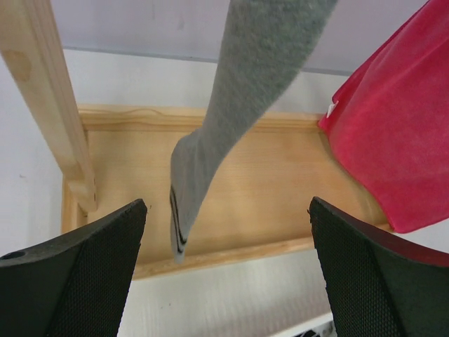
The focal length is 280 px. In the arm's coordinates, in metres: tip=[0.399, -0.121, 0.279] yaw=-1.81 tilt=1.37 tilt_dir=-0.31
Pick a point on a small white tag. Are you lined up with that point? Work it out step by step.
Small white tag: at (332, 105)
Where the gripper would land if it went straight down: (170, 263)
Error right in the image ≈ 0.240 m
Error up in the image ≈ 0.258 m
Image right, in the arm's axes = (cos(yaw), sin(yaw)) = (cos(-1.81), sin(-1.81)) = (-0.237, -0.972)
Image up, in the arm's axes = (-sin(yaw), cos(yaw)) = (0.972, -0.237)
Move = error right × image right + error up × image up = 0.240 × (-0.237, -0.972) + 0.258 × (0.972, -0.237) = (0.194, -0.294) m
New position = tip + move = (0.399, -0.121) + (0.194, -0.294) = (0.593, -0.415) m
Distance to move = √(0.194² + (-0.294)²) = 0.352 m
Lined up (within 0.02 m)? 0.352 ≥ 0.02, so no
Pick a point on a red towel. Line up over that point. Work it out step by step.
Red towel: at (386, 128)
Where the gripper would land if it went straight down: (170, 263)
Error right in the image ≈ 0.300 m
Error up in the image ≈ 0.200 m
Image right, in the arm's axes = (cos(yaw), sin(yaw)) = (cos(-1.81), sin(-1.81)) = (-0.237, -0.972)
Image up, in the arm's axes = (-sin(yaw), cos(yaw)) = (0.972, -0.237)
Move = error right × image right + error up × image up = 0.300 × (-0.237, -0.972) + 0.200 × (0.972, -0.237) = (0.123, -0.339) m
New position = tip + move = (0.399, -0.121) + (0.123, -0.339) = (0.522, -0.460) m
Distance to move = √(0.123² + (-0.339)²) = 0.361 m
Already lined up (within 0.02 m)? 0.361 ≥ 0.02, so no
